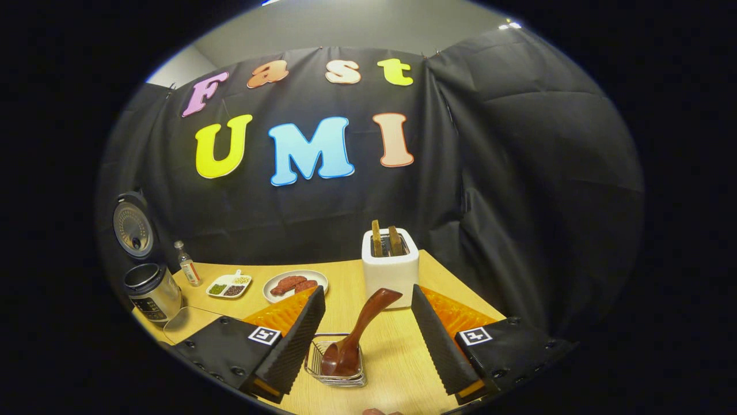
Which one's further back, pixel (268, 236) or the divided dish at pixel (228, 285)?
Answer: Pixel (268, 236)
Estimate depth: pixel (271, 119). Answer in centimetres.
Answer: Approximately 60 centimeters
What is the depth value of pixel (375, 332), in centimetres?
Answer: Approximately 29 centimeters
